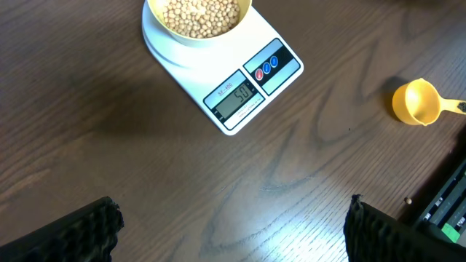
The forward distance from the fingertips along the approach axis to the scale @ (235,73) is 253 millimetres.
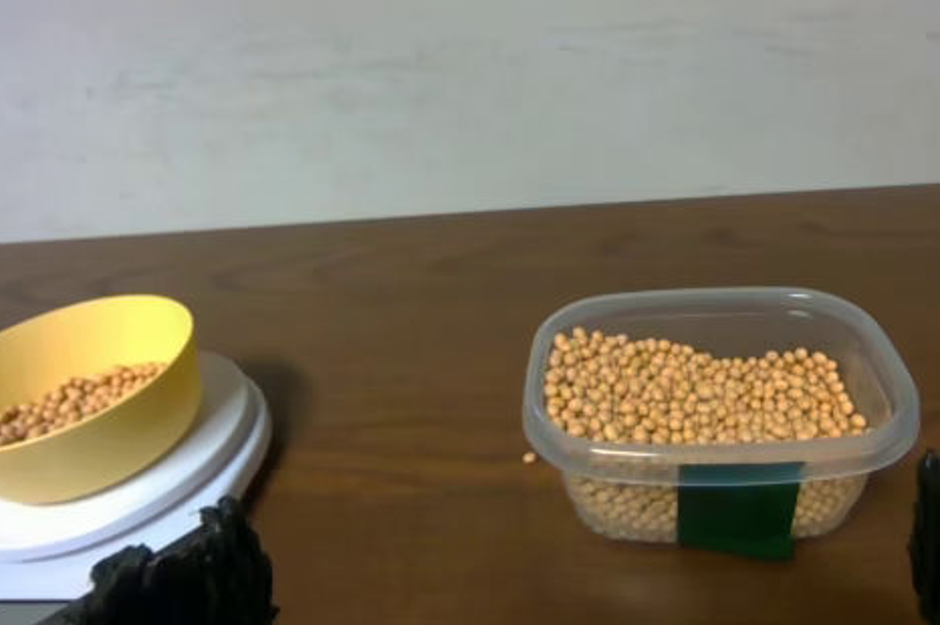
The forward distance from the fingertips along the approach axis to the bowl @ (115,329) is 247 millimetres.
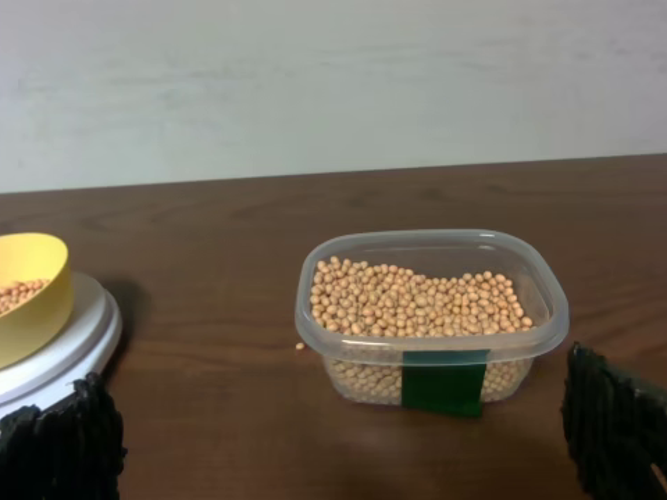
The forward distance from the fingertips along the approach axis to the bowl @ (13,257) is 247 millimetres.
